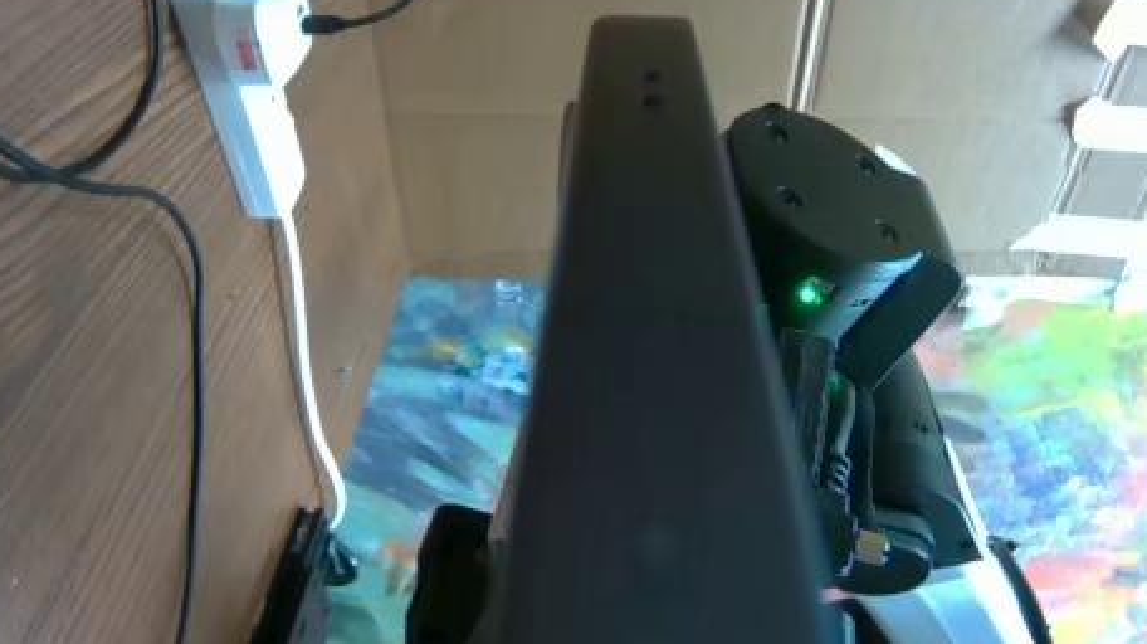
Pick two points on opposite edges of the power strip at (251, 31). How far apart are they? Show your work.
Real span ≈ 6.8 cm
Opposite edges: (190, 53), (309, 11)
Span in pixels = sqrt((309 - 190)^2 + (53 - 11)^2) = 126 px
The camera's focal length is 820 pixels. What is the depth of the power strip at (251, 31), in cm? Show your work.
Distance = focal length * real span / span in pixels = 820 * 6.8 / 126 = 44.3 cm
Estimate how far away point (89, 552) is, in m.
0.368
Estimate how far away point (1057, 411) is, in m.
1.114
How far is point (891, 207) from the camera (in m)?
0.215
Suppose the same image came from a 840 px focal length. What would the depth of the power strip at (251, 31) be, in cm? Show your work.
Distance = focal length * real span / span in pixels = 840 * 6.8 / 126 = 45.3 cm
